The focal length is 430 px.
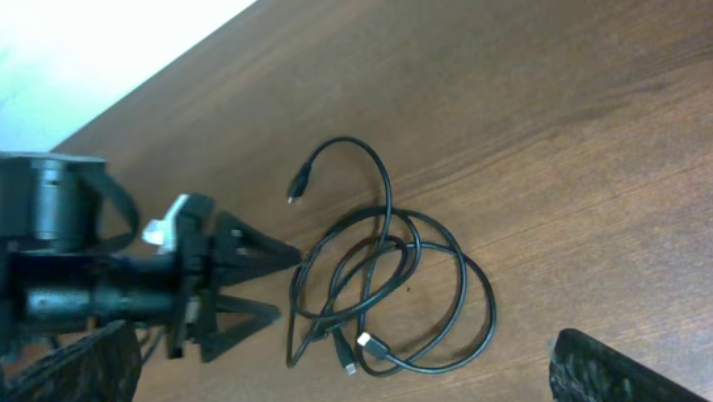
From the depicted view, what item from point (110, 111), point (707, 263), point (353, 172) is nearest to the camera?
point (707, 263)

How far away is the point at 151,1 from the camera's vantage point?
2.031 ft

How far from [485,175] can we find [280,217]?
24.6 centimetres

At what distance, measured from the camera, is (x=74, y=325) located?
0.943ft

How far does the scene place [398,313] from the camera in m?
0.423

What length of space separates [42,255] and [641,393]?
0.330 meters

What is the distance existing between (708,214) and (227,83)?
23.24 inches

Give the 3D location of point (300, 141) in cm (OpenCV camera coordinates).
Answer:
(-7.2, -7.7, 54.2)

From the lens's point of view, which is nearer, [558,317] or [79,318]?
[79,318]

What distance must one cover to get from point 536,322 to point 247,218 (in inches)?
13.85

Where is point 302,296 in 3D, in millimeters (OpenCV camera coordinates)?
(-60, 106, 477)

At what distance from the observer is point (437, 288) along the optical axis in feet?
1.356

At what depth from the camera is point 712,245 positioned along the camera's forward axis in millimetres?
329

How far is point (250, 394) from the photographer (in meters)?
0.472

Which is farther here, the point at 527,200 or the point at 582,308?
the point at 527,200

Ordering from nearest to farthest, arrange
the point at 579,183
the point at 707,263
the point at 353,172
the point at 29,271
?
the point at 29,271, the point at 707,263, the point at 579,183, the point at 353,172

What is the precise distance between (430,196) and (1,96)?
0.734 metres

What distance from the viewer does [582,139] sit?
39.2cm

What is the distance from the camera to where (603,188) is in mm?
373

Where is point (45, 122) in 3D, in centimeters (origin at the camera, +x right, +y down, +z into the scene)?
(-57.6, -14.5, 76.7)

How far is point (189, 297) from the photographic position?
0.310 metres

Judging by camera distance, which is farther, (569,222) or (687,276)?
(569,222)

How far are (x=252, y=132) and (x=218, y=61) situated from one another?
166 millimetres
